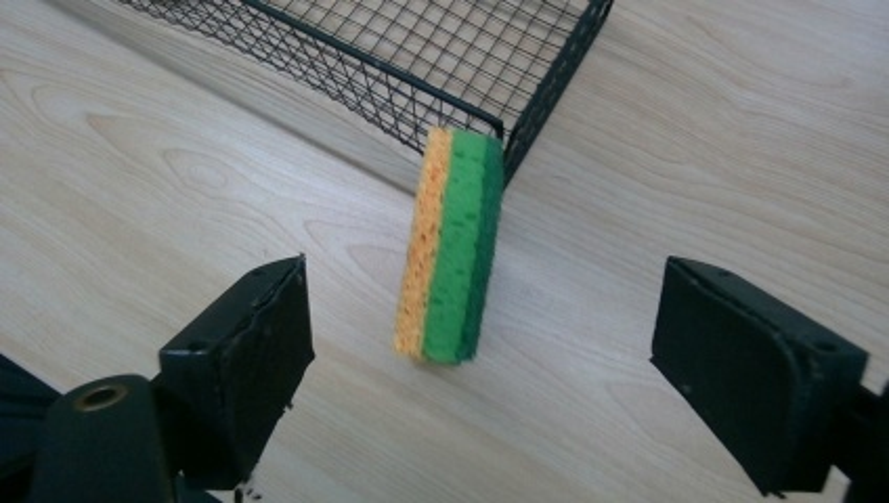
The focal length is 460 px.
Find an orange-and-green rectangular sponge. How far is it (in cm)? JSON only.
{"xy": [447, 246], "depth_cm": 13.8}
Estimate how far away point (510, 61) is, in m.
0.27
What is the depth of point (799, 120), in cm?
25.6
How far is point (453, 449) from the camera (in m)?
0.21
